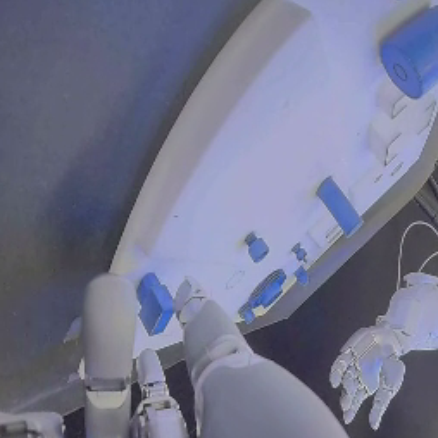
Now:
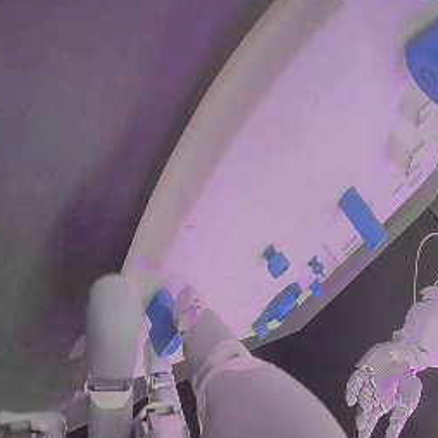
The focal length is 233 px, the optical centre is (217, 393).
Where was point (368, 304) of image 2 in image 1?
[354, 291]
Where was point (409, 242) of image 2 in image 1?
[395, 230]
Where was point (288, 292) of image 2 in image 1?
[273, 278]
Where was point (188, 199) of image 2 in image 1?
[174, 191]
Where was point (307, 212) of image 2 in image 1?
[286, 201]
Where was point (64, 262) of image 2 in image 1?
[62, 249]
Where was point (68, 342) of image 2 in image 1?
[63, 325]
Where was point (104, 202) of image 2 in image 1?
[98, 195]
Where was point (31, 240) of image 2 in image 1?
[34, 229]
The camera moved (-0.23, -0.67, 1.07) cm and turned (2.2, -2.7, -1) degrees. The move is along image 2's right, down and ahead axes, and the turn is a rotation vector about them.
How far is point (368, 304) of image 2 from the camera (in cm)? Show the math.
Same point in image 1: (354, 291)
Lens distortion: too large to triangulate
Depth by eye ≈ 69.4 cm
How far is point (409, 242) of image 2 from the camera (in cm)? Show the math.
Same point in image 1: (395, 230)
Lens distortion: too large to triangulate
Depth by eye ≈ 55.8 cm
